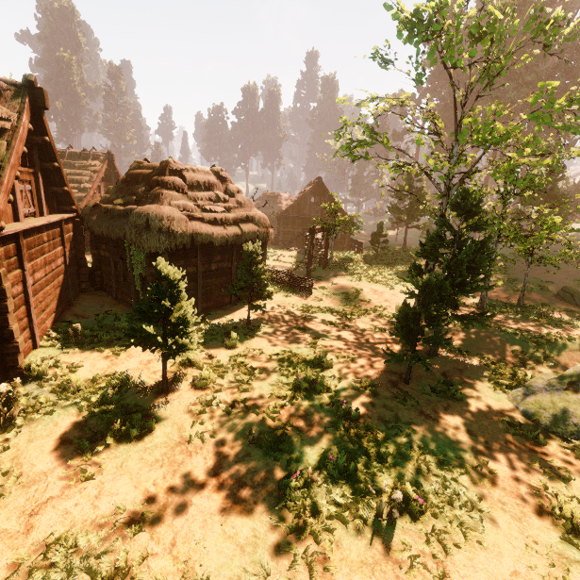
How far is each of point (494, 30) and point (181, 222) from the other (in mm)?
13233

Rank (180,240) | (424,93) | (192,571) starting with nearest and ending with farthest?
(192,571) < (180,240) < (424,93)

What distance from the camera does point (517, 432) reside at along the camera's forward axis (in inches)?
311

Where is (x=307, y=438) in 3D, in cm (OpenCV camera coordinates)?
(43, 351, 722)

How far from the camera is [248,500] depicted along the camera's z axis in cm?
566

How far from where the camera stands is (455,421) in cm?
817

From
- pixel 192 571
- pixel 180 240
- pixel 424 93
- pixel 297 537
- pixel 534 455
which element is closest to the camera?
pixel 192 571

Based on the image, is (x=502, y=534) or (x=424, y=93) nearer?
(x=502, y=534)

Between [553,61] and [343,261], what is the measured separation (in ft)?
177

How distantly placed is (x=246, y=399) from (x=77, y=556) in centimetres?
436

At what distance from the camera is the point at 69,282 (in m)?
12.8

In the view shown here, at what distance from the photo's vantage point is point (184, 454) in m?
6.55

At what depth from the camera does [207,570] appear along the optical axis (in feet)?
15.0

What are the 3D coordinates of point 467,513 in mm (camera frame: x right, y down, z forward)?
(3303, 4153, 5654)

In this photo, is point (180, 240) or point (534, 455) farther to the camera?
point (180, 240)

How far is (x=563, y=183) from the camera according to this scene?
46551mm

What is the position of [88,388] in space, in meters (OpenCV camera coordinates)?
(-5.47, 2.65, 8.27)

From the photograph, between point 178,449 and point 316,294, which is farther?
point 316,294

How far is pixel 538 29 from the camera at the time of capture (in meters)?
11.1

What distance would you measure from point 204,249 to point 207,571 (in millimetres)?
11019

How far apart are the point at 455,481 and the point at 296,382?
445 cm

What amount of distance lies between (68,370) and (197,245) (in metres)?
6.43

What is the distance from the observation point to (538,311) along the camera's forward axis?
17106 millimetres
